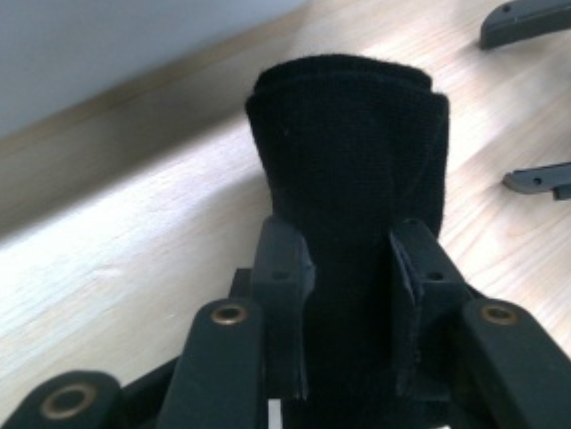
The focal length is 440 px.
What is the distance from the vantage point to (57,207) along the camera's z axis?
0.131 metres

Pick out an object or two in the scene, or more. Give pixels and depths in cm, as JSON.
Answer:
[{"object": "roll", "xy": [355, 167], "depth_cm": 8.9}]

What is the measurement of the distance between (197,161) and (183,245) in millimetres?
29

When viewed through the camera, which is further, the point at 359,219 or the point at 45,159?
the point at 45,159

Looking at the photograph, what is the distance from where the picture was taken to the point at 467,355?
0.067 metres

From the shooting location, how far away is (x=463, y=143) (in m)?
0.188

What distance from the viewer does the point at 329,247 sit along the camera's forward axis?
0.096 m

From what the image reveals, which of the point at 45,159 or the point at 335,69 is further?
the point at 45,159

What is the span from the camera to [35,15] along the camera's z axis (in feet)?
0.252

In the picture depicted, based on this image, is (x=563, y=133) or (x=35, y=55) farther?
(x=563, y=133)

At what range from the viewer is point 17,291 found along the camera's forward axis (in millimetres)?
124

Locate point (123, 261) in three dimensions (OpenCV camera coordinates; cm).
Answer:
(-5.0, 1.4, 13.5)

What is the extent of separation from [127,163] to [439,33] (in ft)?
0.475

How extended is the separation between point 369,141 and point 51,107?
0.294 ft

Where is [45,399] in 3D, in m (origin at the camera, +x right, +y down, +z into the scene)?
(-0.031, 0.024, 0.056)

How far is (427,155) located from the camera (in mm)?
96

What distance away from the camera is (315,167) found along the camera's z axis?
0.294ft

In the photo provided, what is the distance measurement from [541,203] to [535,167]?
0.080ft
